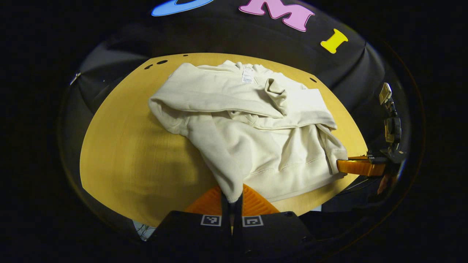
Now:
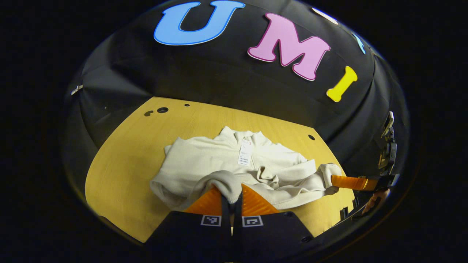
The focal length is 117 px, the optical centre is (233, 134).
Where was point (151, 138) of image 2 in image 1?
[153, 79]
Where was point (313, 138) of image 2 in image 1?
[315, 81]
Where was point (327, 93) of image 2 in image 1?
[321, 44]
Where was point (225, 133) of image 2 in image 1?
[227, 64]
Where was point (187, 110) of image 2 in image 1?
[185, 58]
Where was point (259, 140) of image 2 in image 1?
[260, 69]
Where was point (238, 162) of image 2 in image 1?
[242, 81]
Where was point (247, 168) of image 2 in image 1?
[252, 85]
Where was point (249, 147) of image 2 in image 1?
[251, 72]
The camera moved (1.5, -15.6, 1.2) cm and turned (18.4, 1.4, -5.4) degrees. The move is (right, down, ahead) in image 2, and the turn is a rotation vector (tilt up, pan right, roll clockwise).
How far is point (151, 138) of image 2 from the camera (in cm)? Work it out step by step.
Match in image 1: (153, 79)
Lens distortion: too large to triangulate
Depth ~ 33.0 cm
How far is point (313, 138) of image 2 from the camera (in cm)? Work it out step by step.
Match in image 1: (315, 81)
Lens distortion: too large to triangulate
Depth ~ 59.0 cm
